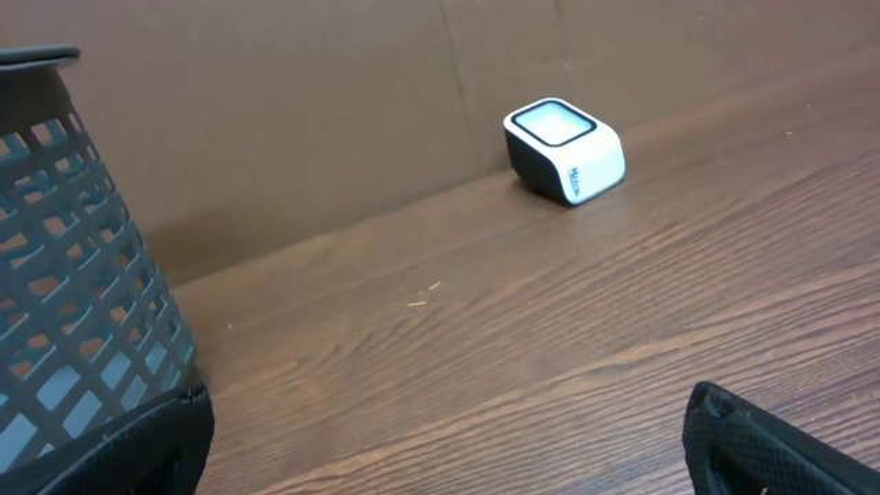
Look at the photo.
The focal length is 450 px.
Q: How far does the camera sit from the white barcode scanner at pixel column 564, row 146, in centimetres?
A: 47.8 centimetres
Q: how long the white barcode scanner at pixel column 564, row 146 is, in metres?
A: 0.146 metres
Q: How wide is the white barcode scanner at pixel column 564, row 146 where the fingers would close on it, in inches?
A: 3.9 inches
